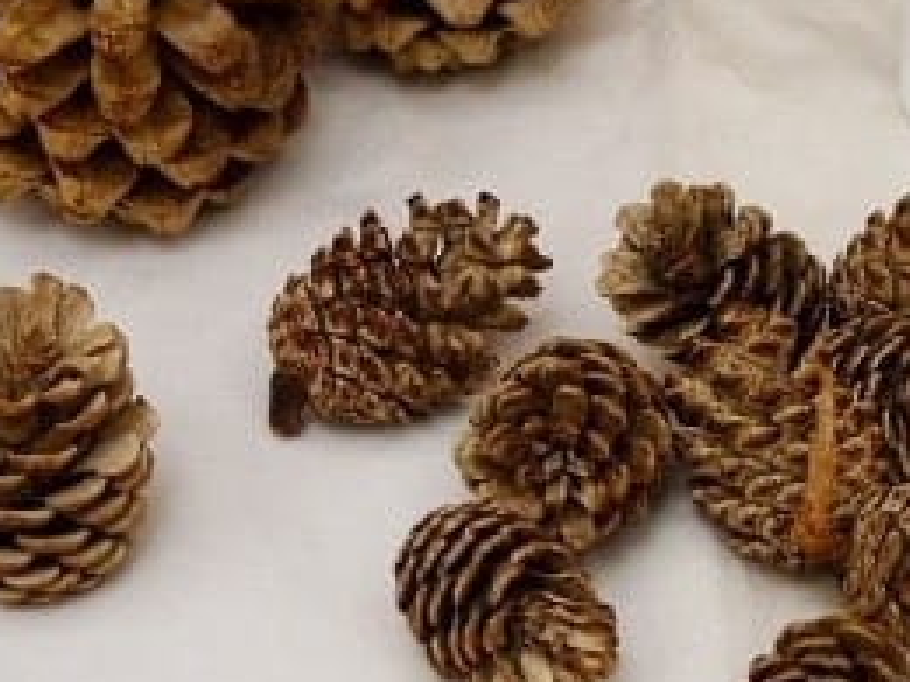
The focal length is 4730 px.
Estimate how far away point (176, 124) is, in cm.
109.0
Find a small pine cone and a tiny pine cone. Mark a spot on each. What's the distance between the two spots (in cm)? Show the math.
Small pine cone: at (113, 12), depth ≈ 106.4 cm
Tiny pine cone: at (572, 438), depth ≈ 102.7 cm
Offset across the image ≈ 14.0 cm
Depth offset = 106.4 - 102.7 = 3.7 cm
Distance = sqrt(offset across the image^2 + depth offset^2) = sqrt(14.0^2 + 3.7^2) = 14.5 cm
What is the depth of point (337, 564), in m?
1.043
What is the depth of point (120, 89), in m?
1.074
